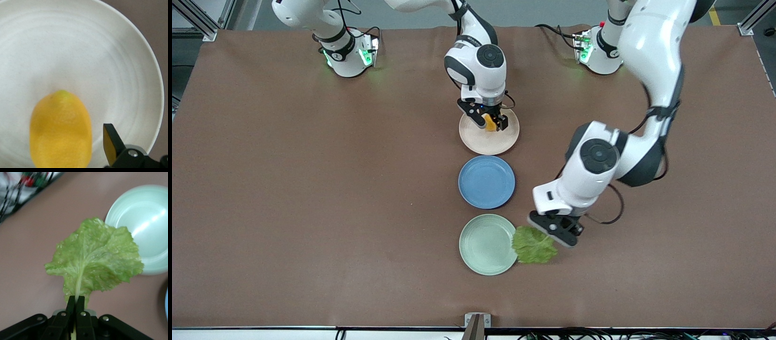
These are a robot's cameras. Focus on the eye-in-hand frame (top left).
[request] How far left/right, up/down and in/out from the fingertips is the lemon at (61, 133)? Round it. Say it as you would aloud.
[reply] Right: one centimetre, down: zero centimetres, back: one centimetre
